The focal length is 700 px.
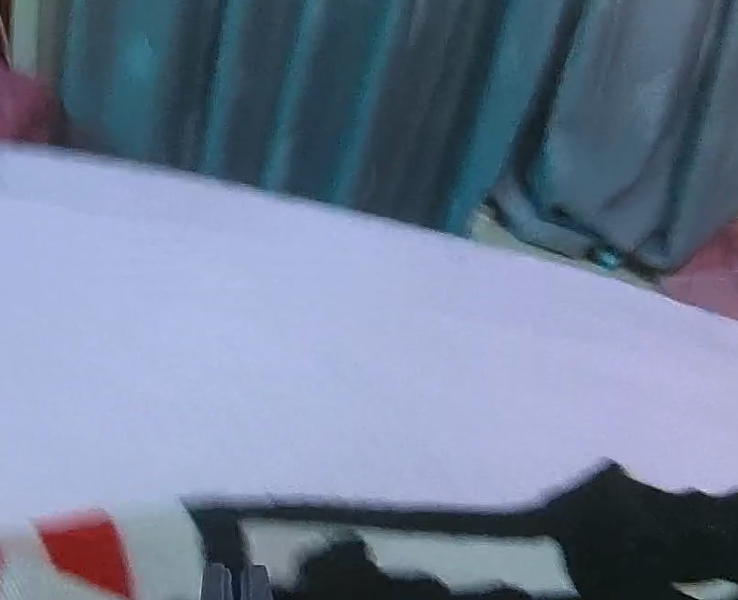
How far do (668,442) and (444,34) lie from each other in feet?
3.830

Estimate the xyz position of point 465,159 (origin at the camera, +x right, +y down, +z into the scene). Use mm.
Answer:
(203, -291, 1425)

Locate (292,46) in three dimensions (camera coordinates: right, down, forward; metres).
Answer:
(-0.131, -0.495, 1.294)

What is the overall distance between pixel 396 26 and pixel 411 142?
0.244 metres

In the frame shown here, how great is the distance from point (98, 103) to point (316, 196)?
484 millimetres

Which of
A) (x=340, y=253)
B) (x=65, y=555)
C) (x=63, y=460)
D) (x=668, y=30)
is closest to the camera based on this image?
(x=65, y=555)

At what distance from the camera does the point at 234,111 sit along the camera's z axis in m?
1.342

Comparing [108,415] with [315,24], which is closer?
[108,415]

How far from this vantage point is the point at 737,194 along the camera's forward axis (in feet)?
4.631

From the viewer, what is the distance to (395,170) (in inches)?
56.16

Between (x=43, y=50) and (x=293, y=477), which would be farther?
(x=43, y=50)

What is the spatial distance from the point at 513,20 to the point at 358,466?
125.6 centimetres

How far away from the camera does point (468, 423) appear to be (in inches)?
10.41

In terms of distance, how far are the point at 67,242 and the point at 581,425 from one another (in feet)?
0.780

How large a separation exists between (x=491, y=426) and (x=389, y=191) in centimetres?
120.8

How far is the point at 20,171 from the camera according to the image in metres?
0.337

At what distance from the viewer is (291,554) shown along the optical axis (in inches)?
7.30

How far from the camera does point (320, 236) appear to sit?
360 millimetres

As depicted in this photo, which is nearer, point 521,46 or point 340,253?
point 340,253

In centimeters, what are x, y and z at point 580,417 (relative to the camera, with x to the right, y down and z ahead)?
(9.3, 4.8, 29.2)

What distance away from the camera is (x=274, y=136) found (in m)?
1.379

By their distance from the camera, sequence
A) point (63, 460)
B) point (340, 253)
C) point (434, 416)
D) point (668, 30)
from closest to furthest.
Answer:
1. point (63, 460)
2. point (434, 416)
3. point (340, 253)
4. point (668, 30)

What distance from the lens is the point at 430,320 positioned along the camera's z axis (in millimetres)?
320
